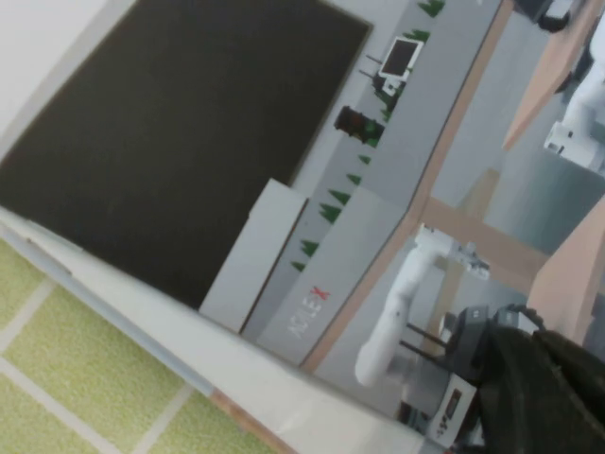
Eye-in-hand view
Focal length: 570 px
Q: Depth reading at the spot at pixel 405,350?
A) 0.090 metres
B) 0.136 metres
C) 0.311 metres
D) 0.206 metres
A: B)
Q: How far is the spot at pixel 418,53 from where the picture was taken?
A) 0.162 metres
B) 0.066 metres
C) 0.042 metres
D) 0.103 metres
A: A)
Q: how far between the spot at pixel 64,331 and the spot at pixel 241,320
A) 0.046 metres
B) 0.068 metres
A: A)
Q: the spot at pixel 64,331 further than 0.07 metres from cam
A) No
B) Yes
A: B)
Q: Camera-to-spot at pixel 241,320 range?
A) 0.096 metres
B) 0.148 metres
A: B)
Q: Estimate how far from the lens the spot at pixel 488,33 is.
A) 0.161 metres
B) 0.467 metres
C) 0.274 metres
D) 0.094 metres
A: A)
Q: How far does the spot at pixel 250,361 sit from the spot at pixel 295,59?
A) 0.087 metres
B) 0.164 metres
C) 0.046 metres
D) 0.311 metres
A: A)
